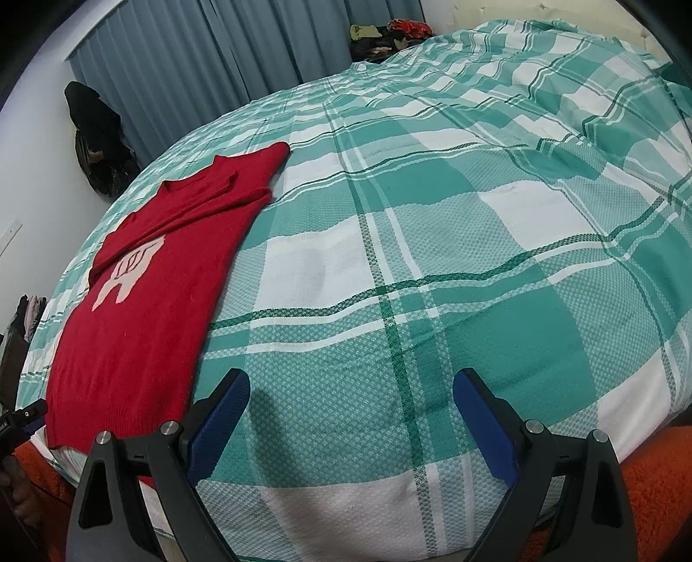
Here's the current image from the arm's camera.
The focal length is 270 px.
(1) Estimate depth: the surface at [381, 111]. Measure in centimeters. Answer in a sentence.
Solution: The surface at [381, 111] sits 38.7 centimeters from the camera.
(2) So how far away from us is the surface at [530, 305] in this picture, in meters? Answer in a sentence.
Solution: The range from the camera to the surface at [530, 305] is 0.114 meters.
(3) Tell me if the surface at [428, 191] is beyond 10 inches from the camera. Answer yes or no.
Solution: No.
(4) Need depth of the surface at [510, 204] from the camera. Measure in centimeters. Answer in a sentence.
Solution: The depth of the surface at [510, 204] is 16.5 centimeters.
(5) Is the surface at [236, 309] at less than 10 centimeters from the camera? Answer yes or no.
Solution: No.
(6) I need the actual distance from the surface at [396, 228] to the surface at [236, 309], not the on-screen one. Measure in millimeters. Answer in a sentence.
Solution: The segment joining the surface at [396, 228] and the surface at [236, 309] has a length of 117 millimeters.
